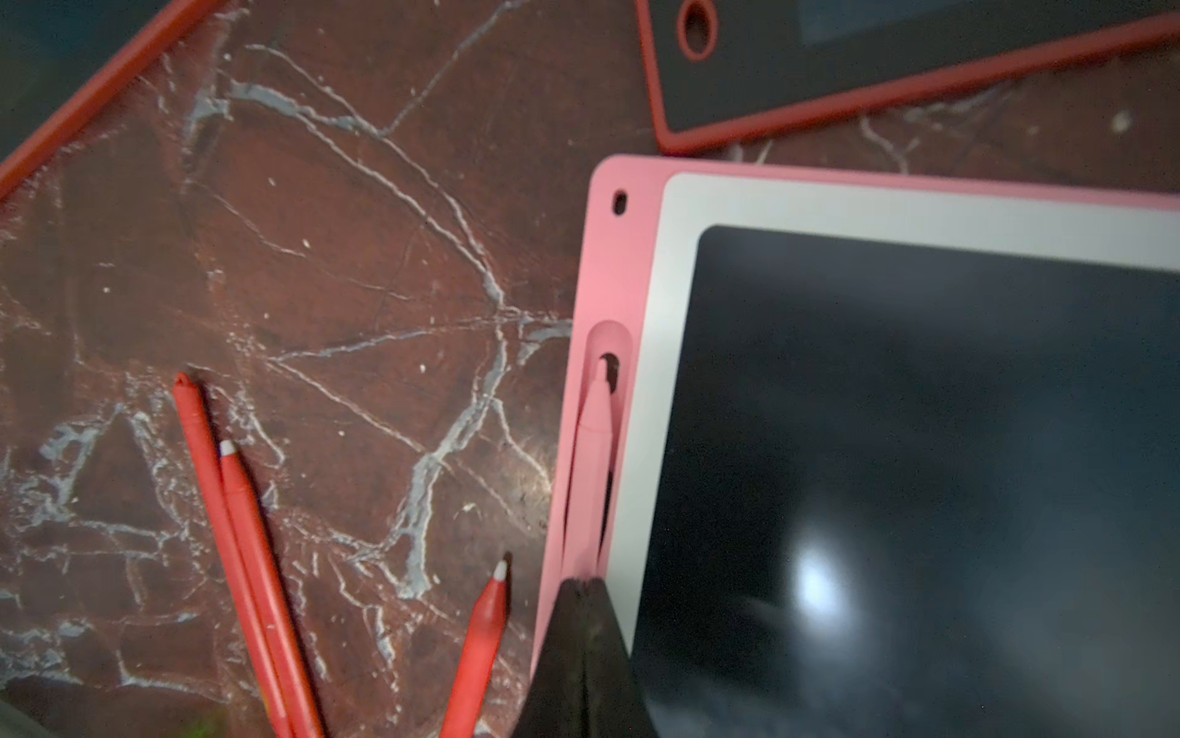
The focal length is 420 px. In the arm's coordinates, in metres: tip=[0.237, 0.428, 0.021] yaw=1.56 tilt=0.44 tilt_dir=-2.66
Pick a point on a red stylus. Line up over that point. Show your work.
Red stylus: at (489, 613)
Going straight down, the gripper lands at: (590, 576)
Error right in the picture ≈ -0.027 m
Error up in the picture ≈ -0.011 m
Picture right, in the arm's axes = (cos(yaw), sin(yaw)) = (cos(1.56), sin(1.56)) = (0.011, 1.000)
Picture up, in the arm's axes = (-sin(yaw), cos(yaw)) = (-1.000, 0.011)
Move = error right × picture right + error up × picture up = -0.027 × (0.011, 1.000) + (-0.011) × (-1.000, 0.011) = (0.011, -0.027) m
New position = tip + move = (0.237, 0.428) + (0.011, -0.027) = (0.248, 0.401) m
Distance to move = √(0.011² + (-0.027)²) = 0.029 m
Lined up already (within 0.02 m)? 0.029 ≥ 0.02, so no
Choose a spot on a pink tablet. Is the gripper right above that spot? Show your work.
Pink tablet: at (891, 503)
Going straight down, the gripper lands at: (590, 576)
Error right in the picture ≈ 0.062 m
Error up in the picture ≈ 0.027 m
Picture right, in the arm's axes = (cos(yaw), sin(yaw)) = (cos(1.56), sin(1.56)) = (0.011, 1.000)
Picture up, in the arm's axes = (-sin(yaw), cos(yaw)) = (-1.000, 0.011)
Move = error right × picture right + error up × picture up = 0.062 × (0.011, 1.000) + 0.027 × (-1.000, 0.011) = (-0.026, 0.062) m
New position = tip + move = (0.237, 0.428) + (-0.026, 0.062) = (0.211, 0.490) m
Distance to move = √((-0.026)² + 0.062²) = 0.067 m
Lined up (within 0.02 m)? 0.067 ≥ 0.02, so no
